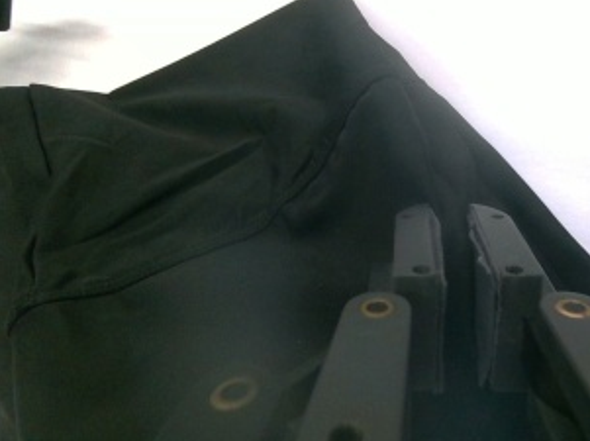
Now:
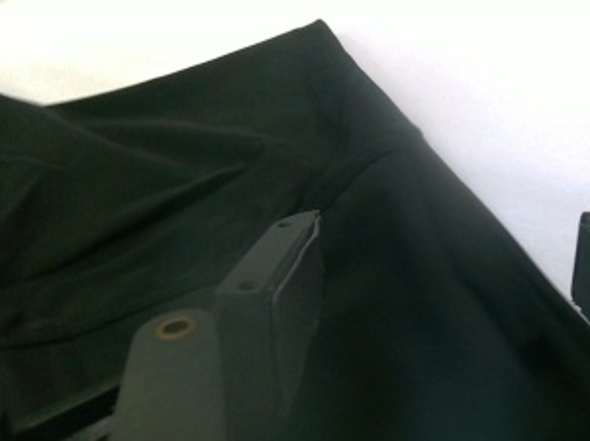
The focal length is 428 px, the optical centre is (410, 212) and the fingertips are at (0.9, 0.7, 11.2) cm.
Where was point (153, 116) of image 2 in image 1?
[182, 88]
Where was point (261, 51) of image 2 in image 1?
[280, 17]
